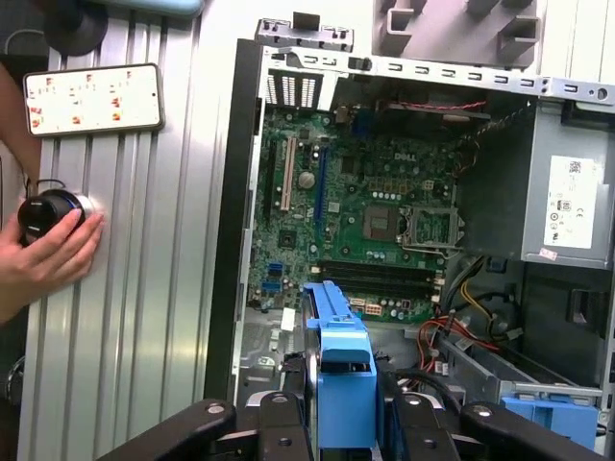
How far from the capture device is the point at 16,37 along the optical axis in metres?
1.306

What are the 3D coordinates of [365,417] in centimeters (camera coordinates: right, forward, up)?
(2.0, 13.3, -6.4)

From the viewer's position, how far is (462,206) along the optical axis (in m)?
0.450

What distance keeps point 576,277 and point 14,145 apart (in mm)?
672

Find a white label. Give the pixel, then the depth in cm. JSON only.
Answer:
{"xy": [574, 202], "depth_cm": 32.6}

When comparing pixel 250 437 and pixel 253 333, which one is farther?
pixel 253 333

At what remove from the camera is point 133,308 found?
473 millimetres

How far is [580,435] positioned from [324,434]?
31.1cm

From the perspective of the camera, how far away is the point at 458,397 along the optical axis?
0.386m

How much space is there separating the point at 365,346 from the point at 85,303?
44.9cm

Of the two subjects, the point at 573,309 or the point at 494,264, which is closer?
the point at 573,309

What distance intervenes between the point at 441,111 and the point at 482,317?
0.282 meters

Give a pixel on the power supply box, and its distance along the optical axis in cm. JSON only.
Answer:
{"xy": [567, 130], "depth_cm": 32.4}

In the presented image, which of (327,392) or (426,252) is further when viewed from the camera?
(426,252)

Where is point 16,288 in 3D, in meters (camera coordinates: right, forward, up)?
(-0.330, 0.427, -0.061)

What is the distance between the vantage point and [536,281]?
45.3 centimetres

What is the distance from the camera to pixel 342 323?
0.160 metres

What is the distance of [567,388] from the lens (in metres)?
0.323

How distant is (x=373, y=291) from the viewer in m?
0.458
